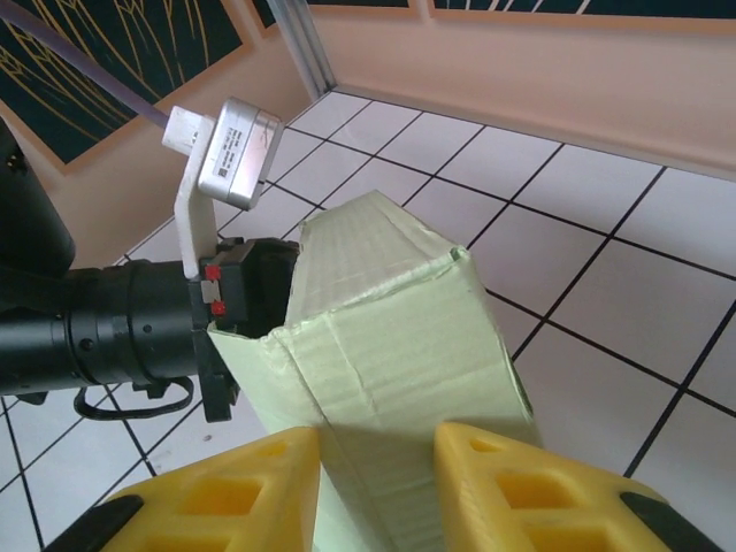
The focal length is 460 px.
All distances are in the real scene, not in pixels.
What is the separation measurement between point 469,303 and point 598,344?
0.292 m

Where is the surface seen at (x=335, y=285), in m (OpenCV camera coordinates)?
(-0.007, 0.001, 0.094)

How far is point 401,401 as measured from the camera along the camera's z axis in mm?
89

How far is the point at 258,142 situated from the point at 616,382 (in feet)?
0.914

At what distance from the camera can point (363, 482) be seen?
9.4cm

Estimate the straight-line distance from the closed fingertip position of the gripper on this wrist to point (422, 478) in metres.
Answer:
0.012

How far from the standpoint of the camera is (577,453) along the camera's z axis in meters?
0.291

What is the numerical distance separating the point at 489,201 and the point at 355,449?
403mm

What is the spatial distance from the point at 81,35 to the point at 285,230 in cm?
35.2

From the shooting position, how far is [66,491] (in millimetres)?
398

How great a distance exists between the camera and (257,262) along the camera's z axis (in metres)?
0.200

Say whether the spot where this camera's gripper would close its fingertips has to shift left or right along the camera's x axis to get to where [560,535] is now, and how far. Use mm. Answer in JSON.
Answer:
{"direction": "right", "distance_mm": 23}

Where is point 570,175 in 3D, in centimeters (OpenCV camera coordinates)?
(20.0, -10.3, 44.3)

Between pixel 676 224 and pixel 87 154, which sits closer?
pixel 676 224

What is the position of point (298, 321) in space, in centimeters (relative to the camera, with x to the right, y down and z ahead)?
(-1.3, 0.8, 8.5)

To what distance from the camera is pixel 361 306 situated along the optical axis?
0.082m

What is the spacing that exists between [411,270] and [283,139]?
25.38 inches

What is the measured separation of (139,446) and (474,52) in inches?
21.38

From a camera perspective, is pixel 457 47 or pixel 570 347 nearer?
pixel 570 347

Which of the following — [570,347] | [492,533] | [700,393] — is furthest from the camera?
[570,347]

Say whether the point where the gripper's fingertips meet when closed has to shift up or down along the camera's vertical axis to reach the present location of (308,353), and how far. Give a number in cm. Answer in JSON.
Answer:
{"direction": "up", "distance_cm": 2.1}

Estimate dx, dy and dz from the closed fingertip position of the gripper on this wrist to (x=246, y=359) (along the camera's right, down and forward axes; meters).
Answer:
(-0.029, -0.017, 0.007)

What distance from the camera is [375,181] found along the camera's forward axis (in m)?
0.540

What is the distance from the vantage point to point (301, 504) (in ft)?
0.248

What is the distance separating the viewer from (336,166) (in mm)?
587

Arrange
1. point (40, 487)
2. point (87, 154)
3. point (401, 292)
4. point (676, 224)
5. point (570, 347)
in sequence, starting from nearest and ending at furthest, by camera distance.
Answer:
point (401, 292)
point (570, 347)
point (676, 224)
point (40, 487)
point (87, 154)

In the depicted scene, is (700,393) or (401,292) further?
(700,393)
